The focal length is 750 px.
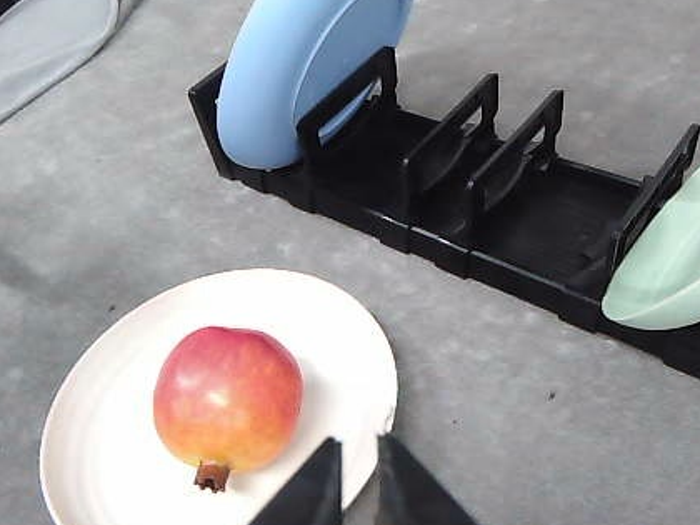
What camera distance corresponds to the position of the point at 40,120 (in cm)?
71.4

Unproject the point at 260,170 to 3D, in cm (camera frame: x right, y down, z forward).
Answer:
(-6.7, -6.9, 56.7)

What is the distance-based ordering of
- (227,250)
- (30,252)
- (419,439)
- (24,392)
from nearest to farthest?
(419,439), (24,392), (227,250), (30,252)

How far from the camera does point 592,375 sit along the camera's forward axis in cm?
41.8

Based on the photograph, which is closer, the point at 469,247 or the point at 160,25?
the point at 469,247

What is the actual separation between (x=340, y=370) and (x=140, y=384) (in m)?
0.125

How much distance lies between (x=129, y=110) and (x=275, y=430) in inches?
16.51

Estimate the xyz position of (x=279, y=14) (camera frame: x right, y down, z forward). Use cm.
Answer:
(-4.0, -14.0, 43.0)

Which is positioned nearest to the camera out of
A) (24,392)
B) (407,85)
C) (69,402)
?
(69,402)

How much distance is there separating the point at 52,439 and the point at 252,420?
13.4cm

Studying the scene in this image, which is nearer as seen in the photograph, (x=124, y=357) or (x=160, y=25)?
(x=124, y=357)

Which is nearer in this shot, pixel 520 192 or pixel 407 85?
pixel 520 192

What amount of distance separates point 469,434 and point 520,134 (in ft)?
0.598

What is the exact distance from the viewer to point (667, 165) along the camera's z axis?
1.398ft

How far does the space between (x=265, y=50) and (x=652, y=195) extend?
235mm

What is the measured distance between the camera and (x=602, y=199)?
0.504m

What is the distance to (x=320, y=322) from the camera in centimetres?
46.6

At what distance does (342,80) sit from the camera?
20.52 inches

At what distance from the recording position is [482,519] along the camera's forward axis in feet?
1.228

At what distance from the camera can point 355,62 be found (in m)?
0.518

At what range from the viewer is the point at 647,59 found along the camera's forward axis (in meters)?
0.611

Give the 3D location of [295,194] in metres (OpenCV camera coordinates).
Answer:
(-0.040, -0.050, 0.554)

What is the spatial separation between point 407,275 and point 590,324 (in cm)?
12.2
